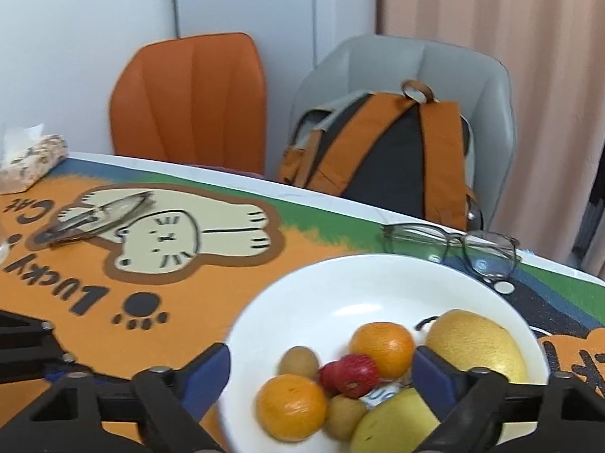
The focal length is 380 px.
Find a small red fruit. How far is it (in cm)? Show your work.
Pixel: (355, 374)
Opposite edges: (335, 385), (375, 364)
Apparent size = √((375 − 335)² + (385 − 364)²) = 45 px
Actual size ≈ 2.5 cm
Distance from the camera = focal length × actual size ÷ apparent size = 380 × 2.5 ÷ 45 = 21.1 cm
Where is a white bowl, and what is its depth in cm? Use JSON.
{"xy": [315, 308], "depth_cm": 27.1}
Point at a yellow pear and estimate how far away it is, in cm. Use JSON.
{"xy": [468, 340], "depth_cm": 19.5}
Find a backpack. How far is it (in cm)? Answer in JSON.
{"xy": [392, 151], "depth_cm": 61.6}
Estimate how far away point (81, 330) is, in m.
0.275
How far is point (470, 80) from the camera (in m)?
0.621
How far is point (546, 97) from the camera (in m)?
1.067
